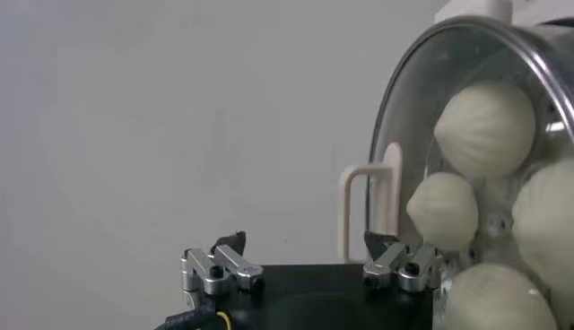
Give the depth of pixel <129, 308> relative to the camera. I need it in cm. approximately 53.8 centimetres
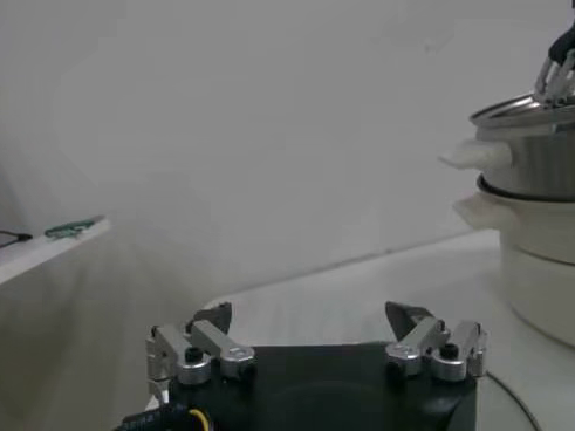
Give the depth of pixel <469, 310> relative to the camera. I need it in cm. approximately 45.3 centimetres
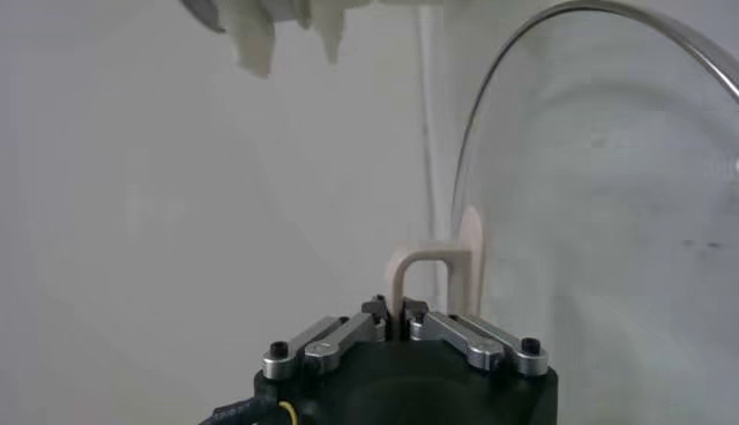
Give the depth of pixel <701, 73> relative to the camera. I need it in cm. approximately 12.5 centimetres
